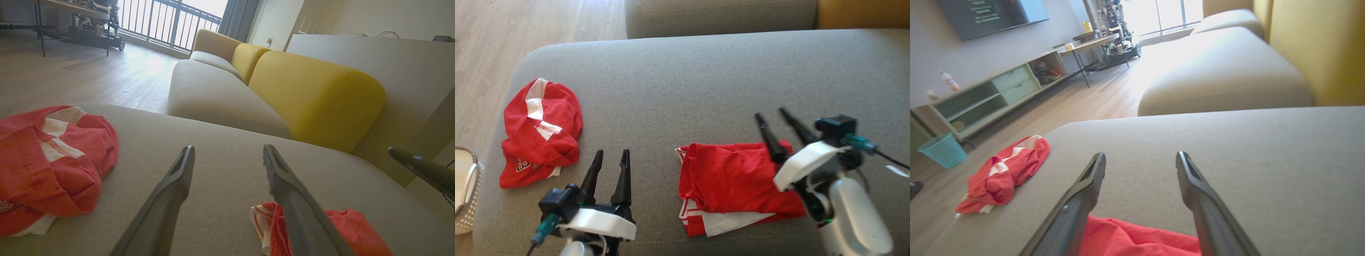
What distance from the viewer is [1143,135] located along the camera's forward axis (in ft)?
1.310

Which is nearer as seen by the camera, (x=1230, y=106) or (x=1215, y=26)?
(x=1230, y=106)

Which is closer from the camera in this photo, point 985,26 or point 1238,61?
point 1238,61

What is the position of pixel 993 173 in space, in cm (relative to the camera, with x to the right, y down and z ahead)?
(-30.4, 6.6, 36.3)

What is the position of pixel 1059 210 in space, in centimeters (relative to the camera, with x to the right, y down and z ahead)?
(-3.3, 2.8, 7.2)

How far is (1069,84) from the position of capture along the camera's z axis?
2.653 meters

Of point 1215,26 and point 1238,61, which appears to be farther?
point 1215,26

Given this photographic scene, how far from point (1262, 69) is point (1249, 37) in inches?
20.32

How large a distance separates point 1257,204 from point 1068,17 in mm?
3673

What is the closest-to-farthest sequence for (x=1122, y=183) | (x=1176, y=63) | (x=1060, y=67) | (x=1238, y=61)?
(x=1122, y=183) → (x=1238, y=61) → (x=1176, y=63) → (x=1060, y=67)

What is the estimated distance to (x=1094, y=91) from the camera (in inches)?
82.55

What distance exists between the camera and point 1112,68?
2779 mm

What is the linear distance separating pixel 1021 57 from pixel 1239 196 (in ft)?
9.539

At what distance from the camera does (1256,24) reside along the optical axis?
1.357m

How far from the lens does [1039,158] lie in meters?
0.432

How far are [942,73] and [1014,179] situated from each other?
6.512 ft

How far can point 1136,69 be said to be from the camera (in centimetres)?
235.7

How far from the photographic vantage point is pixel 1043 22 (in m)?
2.504

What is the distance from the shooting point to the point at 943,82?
1.596 metres

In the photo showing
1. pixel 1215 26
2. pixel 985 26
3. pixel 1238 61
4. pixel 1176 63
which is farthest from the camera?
pixel 985 26

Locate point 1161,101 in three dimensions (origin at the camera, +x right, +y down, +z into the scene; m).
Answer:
(0.087, -0.153, 0.650)

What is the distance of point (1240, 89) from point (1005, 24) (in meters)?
2.719

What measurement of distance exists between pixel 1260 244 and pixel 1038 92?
250.3 cm
